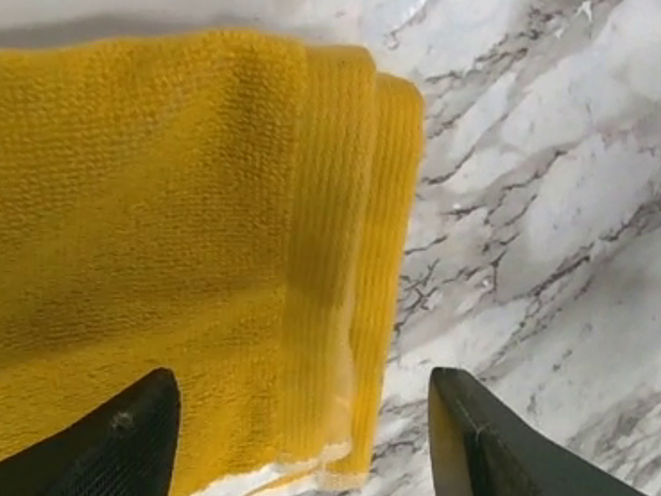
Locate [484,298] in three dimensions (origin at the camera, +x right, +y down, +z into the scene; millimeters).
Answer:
(51, 17, 257)

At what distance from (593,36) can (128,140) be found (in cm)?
15.6

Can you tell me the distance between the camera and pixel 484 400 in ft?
0.401

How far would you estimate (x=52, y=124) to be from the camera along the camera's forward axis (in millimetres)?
131

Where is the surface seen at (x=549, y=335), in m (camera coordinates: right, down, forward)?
(0.082, 0.033, 0.288)

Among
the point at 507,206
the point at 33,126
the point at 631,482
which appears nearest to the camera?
the point at 33,126

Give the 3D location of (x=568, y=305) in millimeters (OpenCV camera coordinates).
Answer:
(89, 22, 288)

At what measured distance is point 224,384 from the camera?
0.187m

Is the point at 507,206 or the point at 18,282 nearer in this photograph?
the point at 18,282

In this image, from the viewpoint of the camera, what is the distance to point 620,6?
23.7 centimetres

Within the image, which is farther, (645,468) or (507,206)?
(645,468)

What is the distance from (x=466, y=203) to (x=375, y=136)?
0.241ft

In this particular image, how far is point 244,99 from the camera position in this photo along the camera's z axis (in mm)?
151

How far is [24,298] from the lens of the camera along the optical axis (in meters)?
0.148

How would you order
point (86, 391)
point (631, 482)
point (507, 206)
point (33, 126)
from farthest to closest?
1. point (631, 482)
2. point (507, 206)
3. point (86, 391)
4. point (33, 126)

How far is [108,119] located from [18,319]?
4.5 cm

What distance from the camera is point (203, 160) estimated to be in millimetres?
155

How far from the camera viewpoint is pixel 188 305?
17.2cm

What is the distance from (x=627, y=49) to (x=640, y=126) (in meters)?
0.032

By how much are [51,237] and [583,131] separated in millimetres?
174

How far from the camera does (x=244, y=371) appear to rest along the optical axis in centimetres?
18.9
